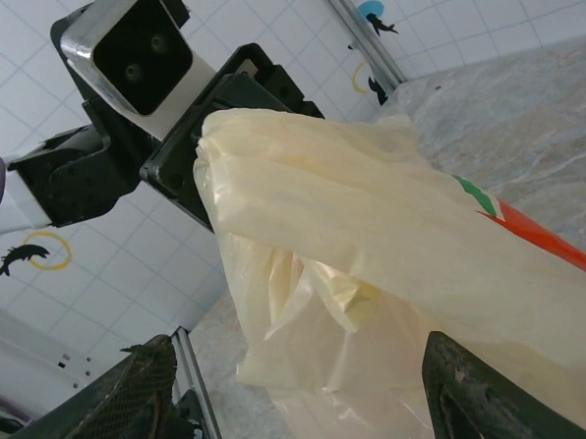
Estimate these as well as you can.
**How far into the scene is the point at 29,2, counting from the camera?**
613 mm

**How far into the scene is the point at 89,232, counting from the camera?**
708 mm

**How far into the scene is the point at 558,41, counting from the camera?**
566 mm

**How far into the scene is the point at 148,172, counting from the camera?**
197 mm

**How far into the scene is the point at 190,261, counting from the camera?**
793 mm

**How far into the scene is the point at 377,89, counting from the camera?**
905 mm

